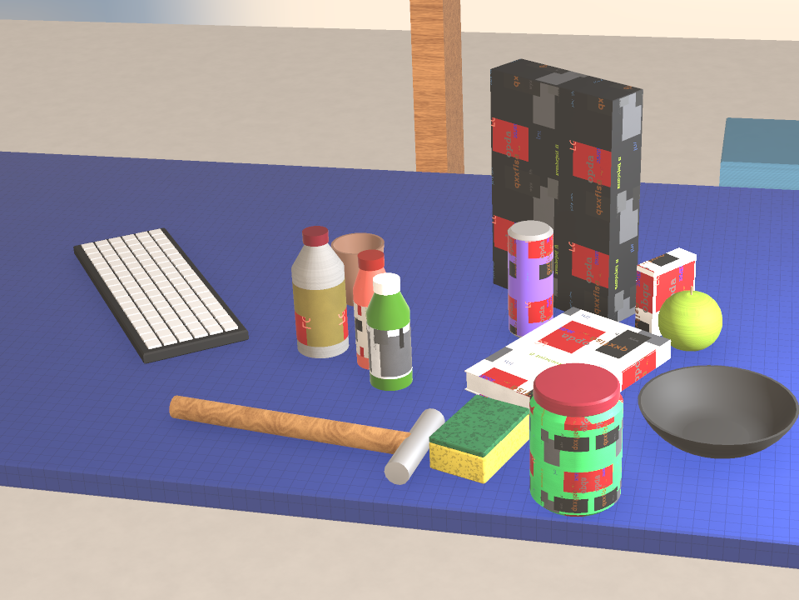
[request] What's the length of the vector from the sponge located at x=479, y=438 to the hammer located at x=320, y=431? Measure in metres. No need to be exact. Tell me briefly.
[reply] It's about 0.2 metres.
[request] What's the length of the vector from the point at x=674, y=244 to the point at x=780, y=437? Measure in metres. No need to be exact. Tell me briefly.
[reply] It's about 0.6 metres.
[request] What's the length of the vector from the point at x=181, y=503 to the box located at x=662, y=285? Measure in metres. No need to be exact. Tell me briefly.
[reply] It's about 0.6 metres.
